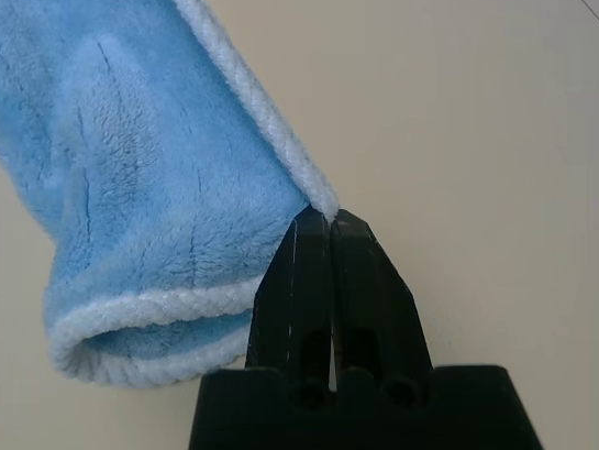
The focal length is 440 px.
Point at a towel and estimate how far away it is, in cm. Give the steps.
Position in the image: (137, 136)
Edge pixels: (7, 169), (255, 80)
Size in the image = √((255 - 7)² + (169 - 80)²) = 263 px
Actual size ≈ 9.1 cm
Distance from the camera = focal length · actual size / size in the image = 440 · 9.1 / 263 = 15.2 cm
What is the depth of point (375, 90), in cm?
20.5
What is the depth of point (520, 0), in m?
0.256
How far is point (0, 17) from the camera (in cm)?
15.7
